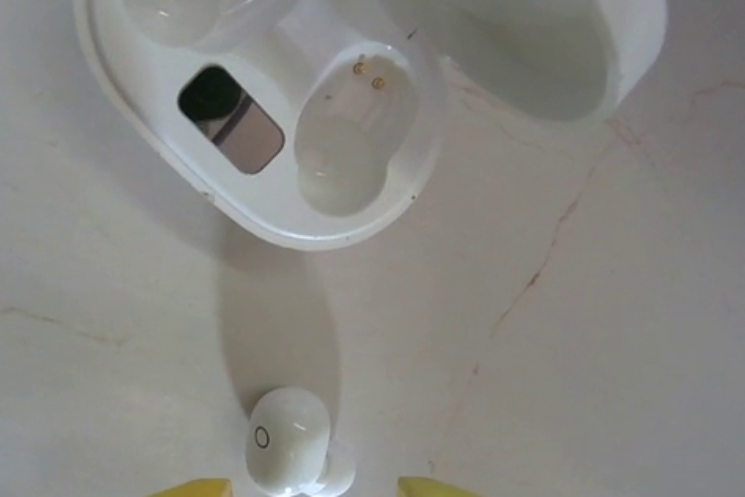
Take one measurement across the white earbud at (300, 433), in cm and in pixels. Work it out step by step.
Physical size: about 2.0 cm
Edges: (300, 389), (300, 493)
Apparent size = 493 - 389 = 104 px
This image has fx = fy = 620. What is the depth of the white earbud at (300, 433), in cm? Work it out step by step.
Distance from the camera = focal length * physical size / apparent size = 620 * 2.0 / 104 = 11.9 cm
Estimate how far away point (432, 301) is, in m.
0.127
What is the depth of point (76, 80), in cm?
9.5
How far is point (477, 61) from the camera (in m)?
0.094
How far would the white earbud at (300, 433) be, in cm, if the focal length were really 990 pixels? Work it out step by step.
Distance from the camera = focal length * physical size / apparent size = 990 * 2.0 / 104 = 19.0 cm
